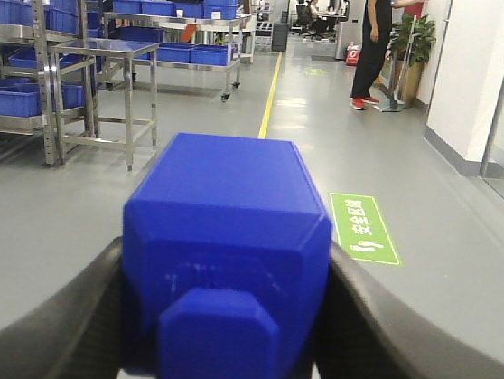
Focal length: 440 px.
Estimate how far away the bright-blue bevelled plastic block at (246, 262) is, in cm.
9.4
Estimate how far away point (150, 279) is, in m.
0.09
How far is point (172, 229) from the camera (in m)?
0.09
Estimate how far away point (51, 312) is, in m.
0.08
